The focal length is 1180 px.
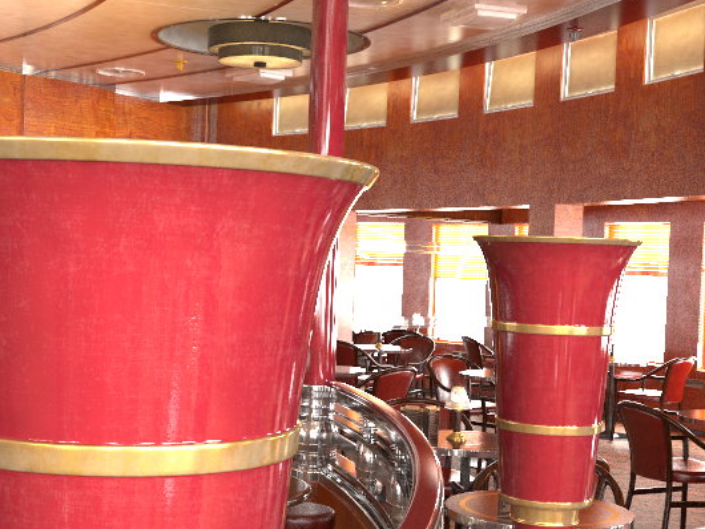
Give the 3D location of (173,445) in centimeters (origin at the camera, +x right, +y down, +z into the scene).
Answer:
(-12, 12, 78)

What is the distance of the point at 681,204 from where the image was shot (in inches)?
465

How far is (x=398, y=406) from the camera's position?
6.49m

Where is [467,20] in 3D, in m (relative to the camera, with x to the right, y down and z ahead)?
(0.74, -1.58, 7.77)

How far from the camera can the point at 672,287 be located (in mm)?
11885

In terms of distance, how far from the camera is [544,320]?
2656 mm

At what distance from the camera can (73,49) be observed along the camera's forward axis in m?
9.56

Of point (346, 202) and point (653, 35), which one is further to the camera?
point (653, 35)

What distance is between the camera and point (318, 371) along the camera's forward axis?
21.8ft

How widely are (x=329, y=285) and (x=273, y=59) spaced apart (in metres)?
2.74

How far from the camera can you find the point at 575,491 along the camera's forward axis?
2.70m

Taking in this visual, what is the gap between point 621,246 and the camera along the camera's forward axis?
266 centimetres

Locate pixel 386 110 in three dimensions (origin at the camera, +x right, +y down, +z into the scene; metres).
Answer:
(0.31, -1.44, 11.22)

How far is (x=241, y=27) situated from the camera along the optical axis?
28.1 feet

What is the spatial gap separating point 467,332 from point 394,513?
27.5 feet

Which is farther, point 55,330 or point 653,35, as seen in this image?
point 653,35

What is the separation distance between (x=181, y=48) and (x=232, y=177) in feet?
29.1

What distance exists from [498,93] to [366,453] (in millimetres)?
4916

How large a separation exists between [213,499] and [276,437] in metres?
0.07

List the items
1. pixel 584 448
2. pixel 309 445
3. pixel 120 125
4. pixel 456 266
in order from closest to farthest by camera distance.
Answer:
pixel 584 448 < pixel 309 445 < pixel 120 125 < pixel 456 266

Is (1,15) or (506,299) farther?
(1,15)

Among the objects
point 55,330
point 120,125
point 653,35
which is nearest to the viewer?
point 55,330

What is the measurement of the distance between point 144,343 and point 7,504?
5.8 inches
